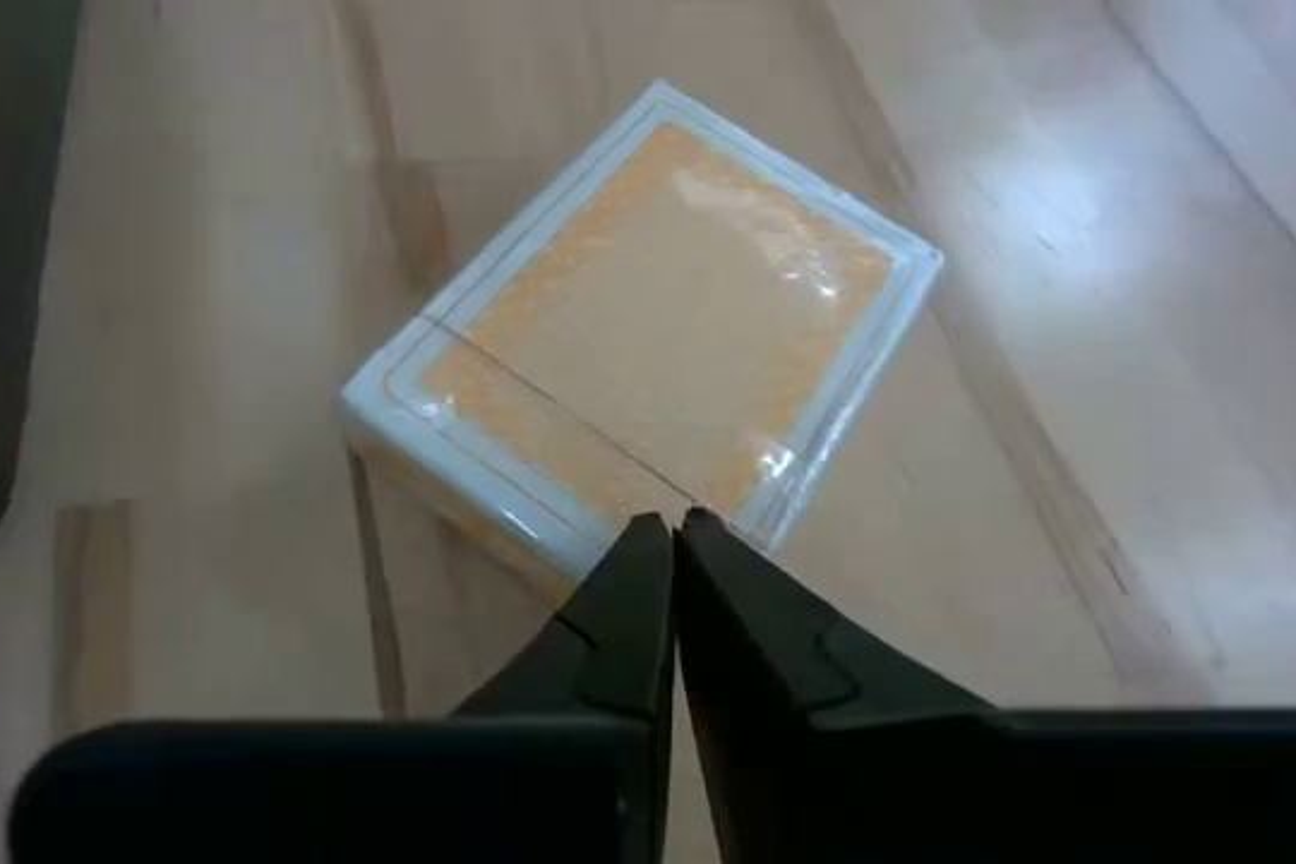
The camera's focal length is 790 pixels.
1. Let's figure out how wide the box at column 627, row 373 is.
about 0.068m
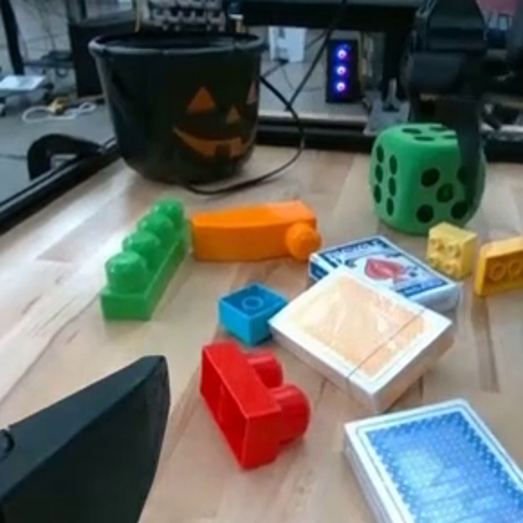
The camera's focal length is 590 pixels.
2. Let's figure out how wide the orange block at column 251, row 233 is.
about 0.045m
